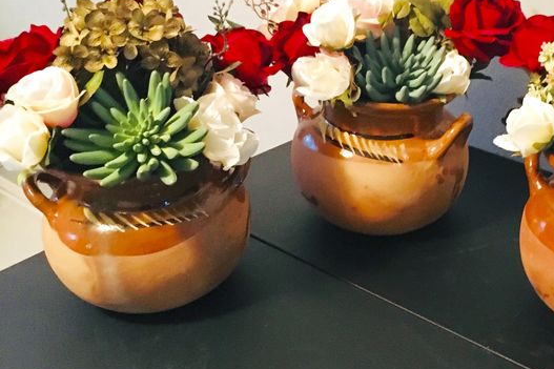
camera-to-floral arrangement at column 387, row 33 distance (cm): 101.2
